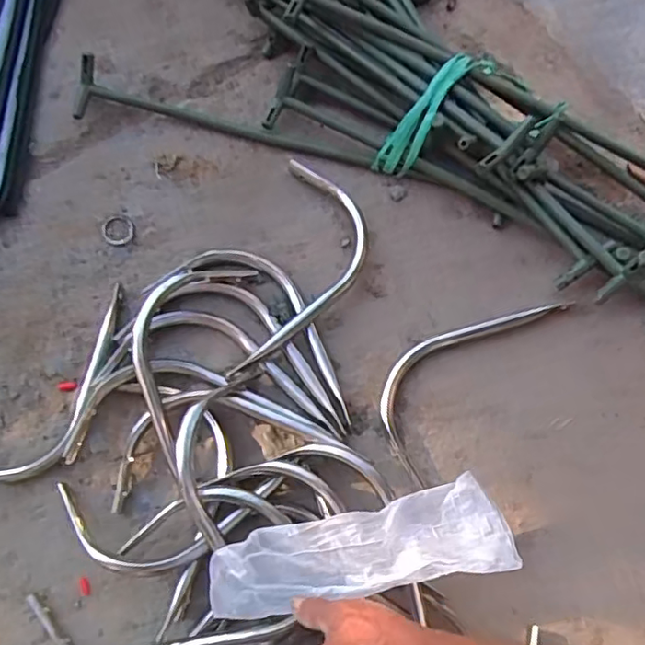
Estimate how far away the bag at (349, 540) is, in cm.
52.0
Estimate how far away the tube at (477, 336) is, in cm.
60.9
